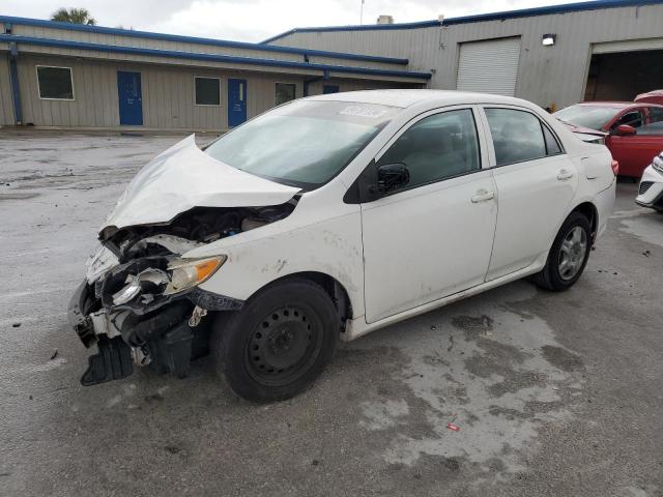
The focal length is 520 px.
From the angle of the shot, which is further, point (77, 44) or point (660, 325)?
point (77, 44)

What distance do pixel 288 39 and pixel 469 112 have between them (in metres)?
37.3

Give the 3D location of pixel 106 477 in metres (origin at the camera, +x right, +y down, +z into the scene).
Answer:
(-1.04, 1.06, 2.42)

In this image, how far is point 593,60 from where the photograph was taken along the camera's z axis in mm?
22938

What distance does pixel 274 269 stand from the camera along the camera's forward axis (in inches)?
109

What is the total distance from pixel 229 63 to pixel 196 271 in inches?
826

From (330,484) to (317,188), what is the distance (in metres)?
1.55

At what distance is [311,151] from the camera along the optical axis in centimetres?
338

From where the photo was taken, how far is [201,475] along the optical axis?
2.45m

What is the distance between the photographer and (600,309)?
4543 mm

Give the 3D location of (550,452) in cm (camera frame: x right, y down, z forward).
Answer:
(112, 105, 268)

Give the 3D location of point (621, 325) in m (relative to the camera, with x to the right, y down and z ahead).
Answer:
(2.34, 0.62, 4.23)

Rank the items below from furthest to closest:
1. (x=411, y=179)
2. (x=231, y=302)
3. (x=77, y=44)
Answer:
(x=77, y=44), (x=411, y=179), (x=231, y=302)

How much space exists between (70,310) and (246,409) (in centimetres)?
111

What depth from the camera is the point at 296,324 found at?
9.67 ft

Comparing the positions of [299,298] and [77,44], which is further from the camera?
[77,44]

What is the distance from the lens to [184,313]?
2701mm

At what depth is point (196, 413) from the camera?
2908 millimetres

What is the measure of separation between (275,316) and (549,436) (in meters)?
1.61

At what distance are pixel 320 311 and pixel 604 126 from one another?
9.16m

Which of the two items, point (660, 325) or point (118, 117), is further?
point (118, 117)

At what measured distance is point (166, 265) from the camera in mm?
2758

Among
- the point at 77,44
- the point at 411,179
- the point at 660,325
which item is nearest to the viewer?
the point at 411,179
